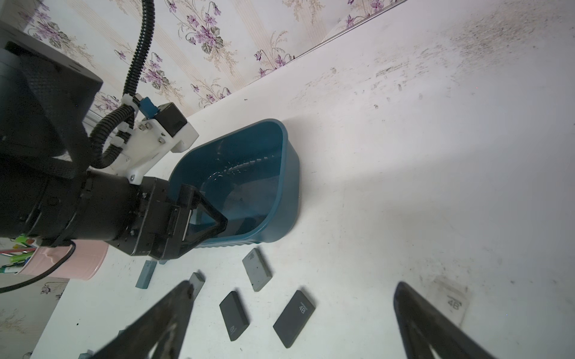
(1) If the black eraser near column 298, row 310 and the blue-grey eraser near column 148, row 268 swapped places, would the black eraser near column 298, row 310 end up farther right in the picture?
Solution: no
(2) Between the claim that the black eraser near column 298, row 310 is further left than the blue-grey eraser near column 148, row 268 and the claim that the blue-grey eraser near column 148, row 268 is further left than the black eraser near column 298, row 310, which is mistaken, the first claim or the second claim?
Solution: the first claim
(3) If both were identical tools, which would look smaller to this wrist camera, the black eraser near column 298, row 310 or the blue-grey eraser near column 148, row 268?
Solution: the blue-grey eraser
